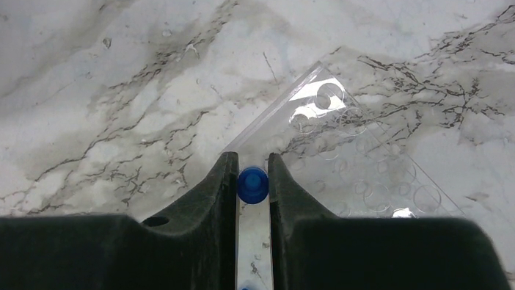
How far apart are the jaw tips and the blue cap at pixel [251, 177]? Measure in inches. Leave out the unit.
1.0
